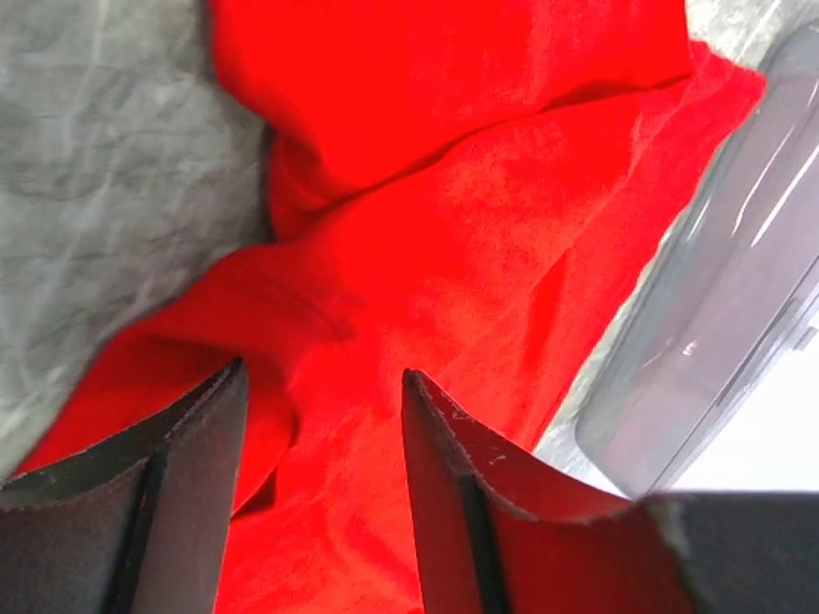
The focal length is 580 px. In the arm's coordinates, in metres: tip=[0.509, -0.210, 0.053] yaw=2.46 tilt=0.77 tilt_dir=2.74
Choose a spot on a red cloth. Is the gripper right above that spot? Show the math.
Red cloth: at (500, 123)
Where the gripper would land: (305, 364)
Gap right in the picture: about 0.083 m
Gap up in the picture: about 0.042 m
Picture right, in the arm's axes = (cos(yaw), sin(yaw)) = (cos(2.46), sin(2.46)) = (-0.777, 0.630)
Picture up, in the arm's axes = (-sin(yaw), cos(yaw)) = (-0.630, -0.777)
Move = gap right * picture right + gap up * picture up = 0.083 * (-0.777, 0.630) + 0.042 * (-0.630, -0.777) = (-0.091, 0.020) m
Goal = tip + move = (0.509, -0.210) + (-0.091, 0.020) = (0.418, -0.190) m
Length of the move = sqrt((-0.091)^2 + 0.020^2) = 0.093 m
Lined up (within 0.02 m)? 0.093 >= 0.02, so no
